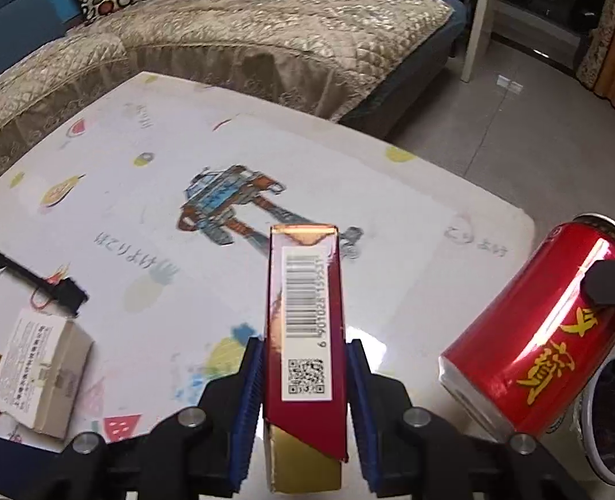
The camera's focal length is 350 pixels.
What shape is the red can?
A cylinder
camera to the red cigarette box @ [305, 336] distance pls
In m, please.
0.097 m
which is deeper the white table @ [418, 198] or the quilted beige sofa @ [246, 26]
the quilted beige sofa
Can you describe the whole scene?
A gripper with dark fingers holds a narrow red and gold box with a barcode and a QR code above a white table decorated with colourful drawings. A red can with yellow characters is on the right, and a small whitish box is on the left. Behind the table is a seat with a quilted beige cover, next to a shiny tiled floor.
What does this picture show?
It shows a gripper holding a slim red and gold box over a white table printed with drawings, with a red can and a small pale box nearby.
